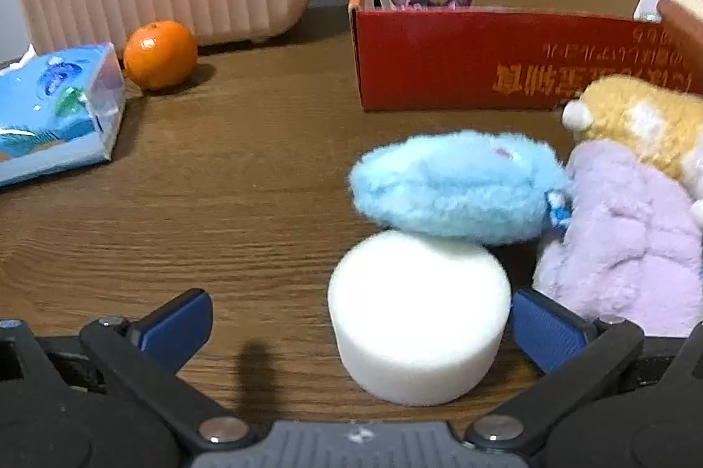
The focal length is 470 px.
Operator: Measured from the camera's view, what's the offset of the white sponge at (x=419, y=308) from the blue tissue pack at (x=45, y=115) in left/right, up/down and forward/back?
[A] left by 218 mm, up by 79 mm, back by 106 mm [B] left by 218 mm, down by 79 mm, back by 106 mm [C] right by 218 mm, up by 79 mm, back by 106 mm [D] right by 218 mm, down by 79 mm, back by 106 mm
Robot: D
Operator: Relative to the box at (x=545, y=27), how far left/right, up/down and forward/back is the blue tissue pack at (x=45, y=115), using the camera's directions?
[A] right by 311 mm, down by 52 mm, back by 16 mm [B] right by 311 mm, up by 52 mm, back by 16 mm [C] left by 311 mm, down by 52 mm, back by 16 mm [D] left by 311 mm, up by 52 mm, back by 16 mm
Robot: C
Operator: If the gripper fingers can only open to 80 mm, is the white sponge at (x=419, y=308) narrow enough to fit between them?
[A] Yes [B] No
Robot: A
